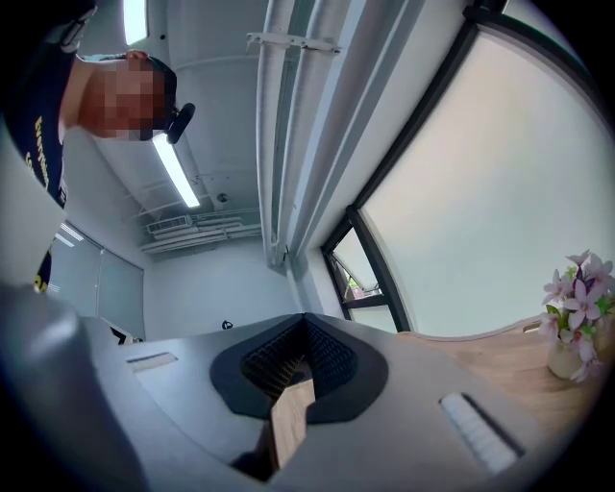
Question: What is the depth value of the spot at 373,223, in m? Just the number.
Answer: 1.22

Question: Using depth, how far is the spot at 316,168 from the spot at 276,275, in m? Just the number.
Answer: 2.24

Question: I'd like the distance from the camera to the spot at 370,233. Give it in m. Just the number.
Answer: 1.24

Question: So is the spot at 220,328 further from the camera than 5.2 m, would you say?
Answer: No.

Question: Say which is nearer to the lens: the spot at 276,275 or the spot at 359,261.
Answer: spot at 359,261

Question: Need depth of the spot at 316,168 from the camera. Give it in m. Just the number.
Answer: 1.12

